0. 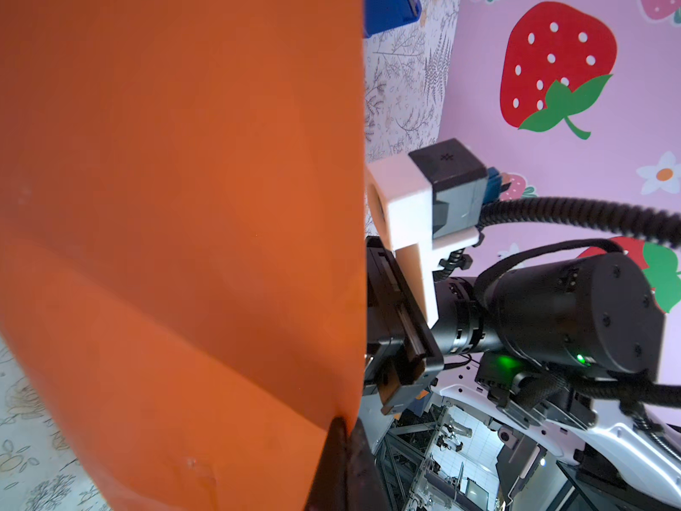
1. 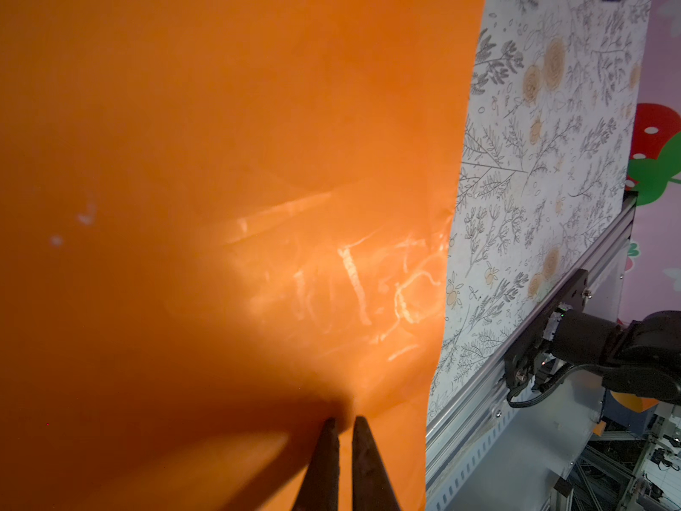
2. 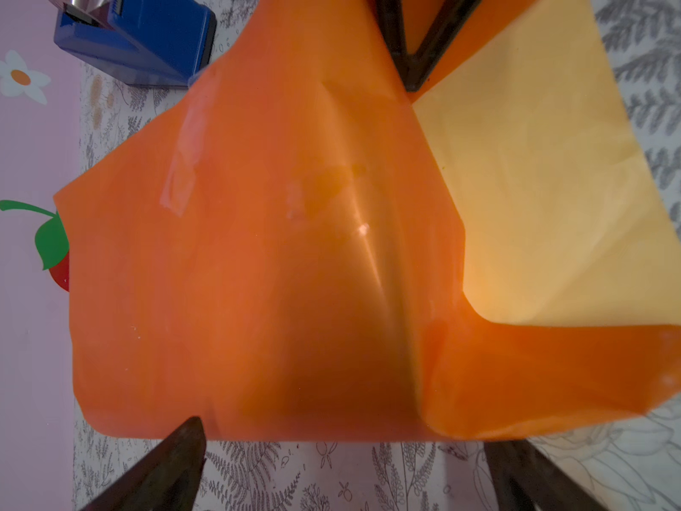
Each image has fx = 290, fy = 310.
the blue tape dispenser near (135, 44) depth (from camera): 22.7cm
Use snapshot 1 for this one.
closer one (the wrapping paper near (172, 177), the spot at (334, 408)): the wrapping paper near (172, 177)
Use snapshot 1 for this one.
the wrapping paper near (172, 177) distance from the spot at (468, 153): 21.5cm
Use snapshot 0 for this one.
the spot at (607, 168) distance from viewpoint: 48.4cm
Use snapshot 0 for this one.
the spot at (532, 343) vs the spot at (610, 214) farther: the spot at (532, 343)
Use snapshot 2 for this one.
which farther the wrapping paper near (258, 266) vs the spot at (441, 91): the spot at (441, 91)
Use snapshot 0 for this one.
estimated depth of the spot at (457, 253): 13.9cm
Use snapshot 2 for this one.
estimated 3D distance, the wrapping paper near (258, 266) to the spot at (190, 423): 5.0cm
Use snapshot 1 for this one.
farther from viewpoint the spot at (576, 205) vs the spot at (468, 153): the spot at (576, 205)
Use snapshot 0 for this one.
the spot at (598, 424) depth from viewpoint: 20.7cm
